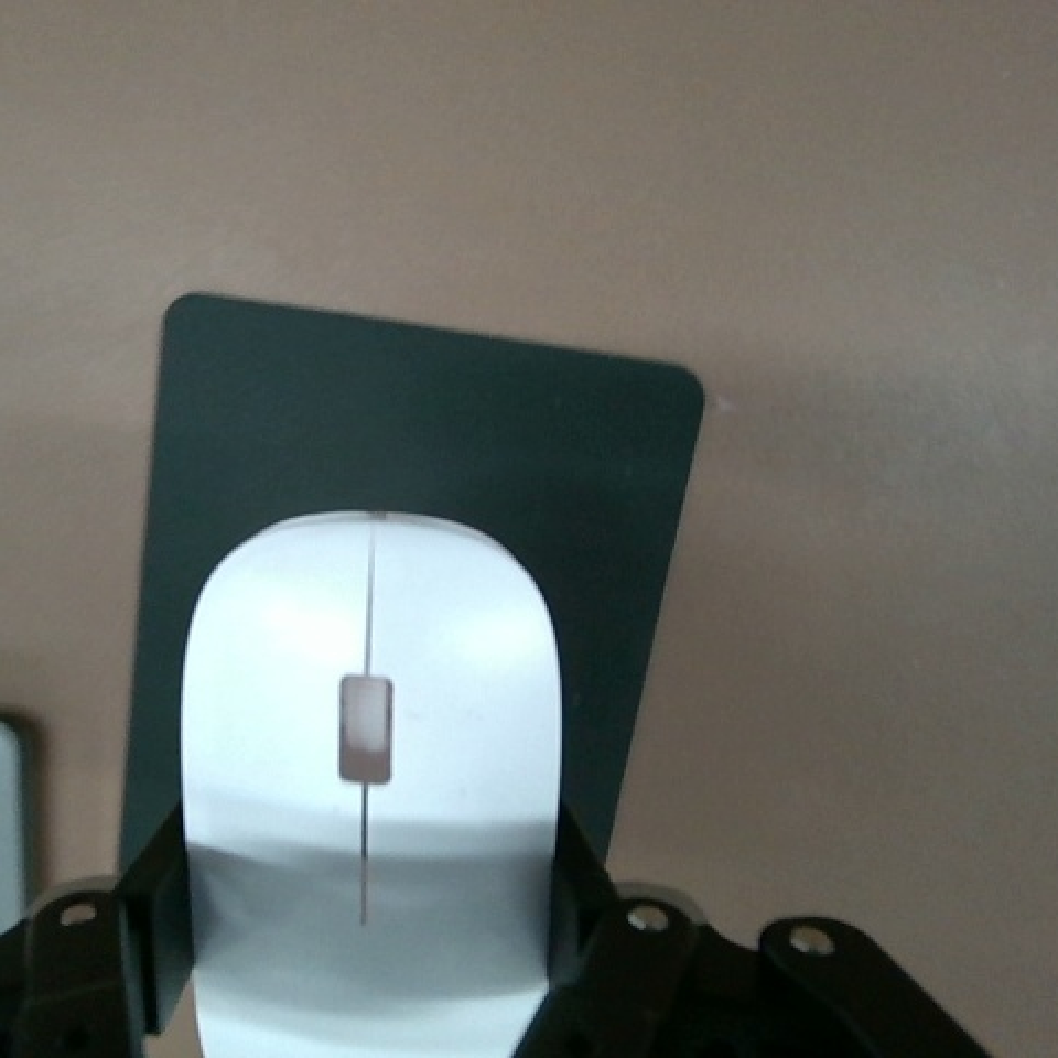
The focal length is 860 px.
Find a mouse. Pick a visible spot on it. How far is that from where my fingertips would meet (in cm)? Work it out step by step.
Where the fingertips would meet: at (374, 861), depth ≈ 16.4 cm
Mouse: at (373, 693), depth ≈ 12.3 cm
Forward = object depth - fingertip depth = 12.3 - 16.4 = -4.1 cm
Right of the fingertips ≈ 0.3 cm
Down from the fingertips ≈ -4.0 cm
Straight-line distance = √(forward² + right² + down²) = √((-4.1)² + 0.3² + (-4.0)²) = 5.7 cm
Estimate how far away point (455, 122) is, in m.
0.244
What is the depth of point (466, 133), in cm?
24.4
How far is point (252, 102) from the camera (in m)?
0.246
